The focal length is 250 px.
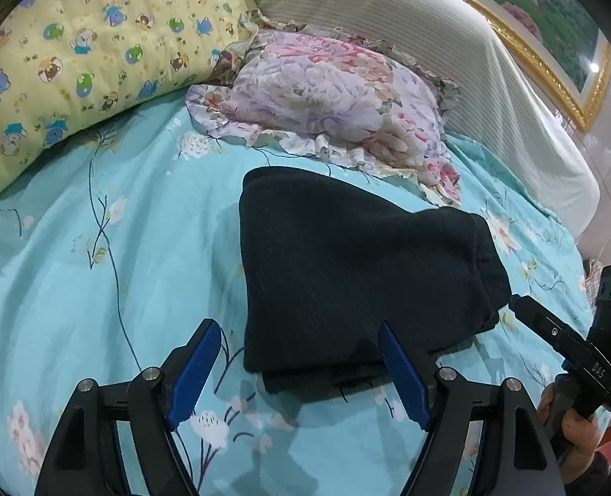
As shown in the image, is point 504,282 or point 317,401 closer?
point 317,401

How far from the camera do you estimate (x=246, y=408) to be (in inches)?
5.26

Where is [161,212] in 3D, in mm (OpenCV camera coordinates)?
(-130, -33, 200)

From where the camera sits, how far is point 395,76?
0.341 m

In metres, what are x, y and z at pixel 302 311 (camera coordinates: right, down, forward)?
(-0.002, 0.032, 0.125)

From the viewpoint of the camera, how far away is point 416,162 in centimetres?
36.6

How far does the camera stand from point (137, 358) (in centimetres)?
12.8

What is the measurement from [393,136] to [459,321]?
0.959ft

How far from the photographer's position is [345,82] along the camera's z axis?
12.73 inches

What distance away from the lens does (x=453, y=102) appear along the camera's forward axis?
0.403 m

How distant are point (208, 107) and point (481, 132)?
0.572 meters

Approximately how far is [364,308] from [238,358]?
8.9 centimetres

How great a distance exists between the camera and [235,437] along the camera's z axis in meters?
0.118

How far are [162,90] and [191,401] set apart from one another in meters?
0.367

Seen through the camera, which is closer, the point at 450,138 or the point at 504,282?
the point at 504,282

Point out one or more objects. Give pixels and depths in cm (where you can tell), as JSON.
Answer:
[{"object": "black pants", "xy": [358, 275], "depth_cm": 15.9}, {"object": "turquoise floral bedsheet", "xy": [100, 267], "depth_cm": 14.4}, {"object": "yellow cartoon-print pillow", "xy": [80, 63]}, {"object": "beige padded headboard", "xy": [468, 63]}, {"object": "pink-purple floral pillow", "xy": [337, 99], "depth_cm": 31.7}]

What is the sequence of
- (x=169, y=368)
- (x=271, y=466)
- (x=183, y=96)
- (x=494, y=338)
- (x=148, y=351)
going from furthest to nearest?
1. (x=183, y=96)
2. (x=494, y=338)
3. (x=148, y=351)
4. (x=271, y=466)
5. (x=169, y=368)

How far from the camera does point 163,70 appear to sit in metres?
0.228
